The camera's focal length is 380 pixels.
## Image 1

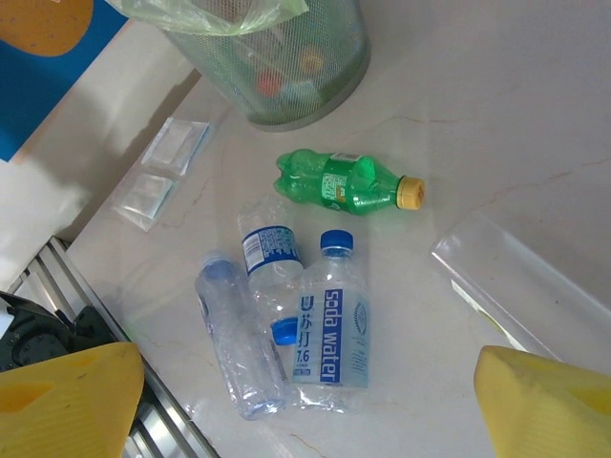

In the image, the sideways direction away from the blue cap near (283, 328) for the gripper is right.
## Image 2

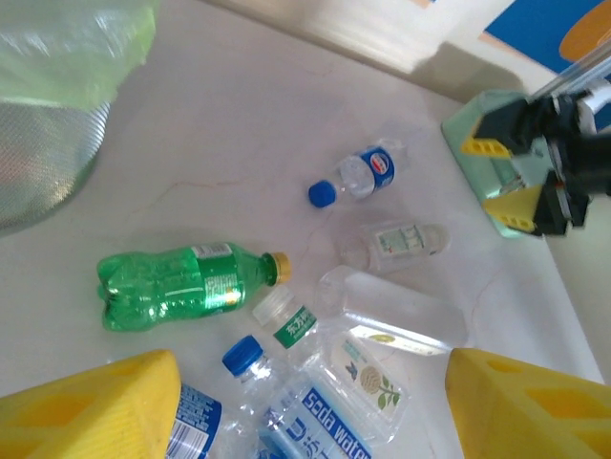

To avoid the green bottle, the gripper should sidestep right.
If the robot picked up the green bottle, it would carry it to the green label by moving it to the right in the frame.
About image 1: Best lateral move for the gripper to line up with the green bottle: right.
